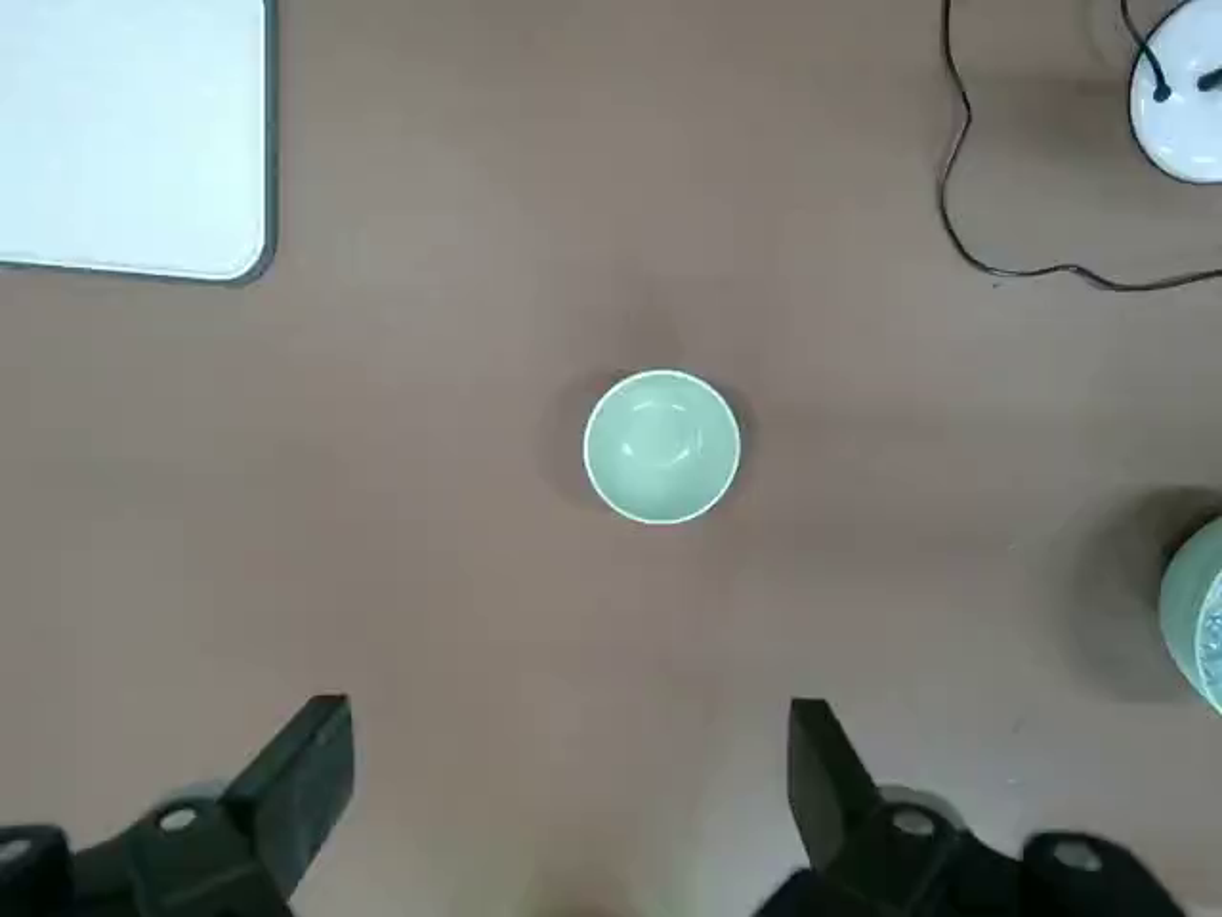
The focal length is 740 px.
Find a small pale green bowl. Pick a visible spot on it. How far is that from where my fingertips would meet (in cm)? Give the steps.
Where the fingertips would meet: at (575, 709), depth ≈ 15.6 cm
Small pale green bowl: at (663, 444), depth ≈ 61.1 cm
Forward = object depth - fingertip depth = 61.1 - 15.6 = 45.5 cm
Right of the fingertips ≈ 4.9 cm
Down from the fingertips ≈ -7.1 cm
Straight-line distance = sqrt(forward^2 + right^2 + down^2) = sqrt(45.5^2 + 4.9^2 + (-7.1)^2) = 46.3 cm
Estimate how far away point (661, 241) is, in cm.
59.5
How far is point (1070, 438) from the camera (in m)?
0.62
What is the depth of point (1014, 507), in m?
0.64
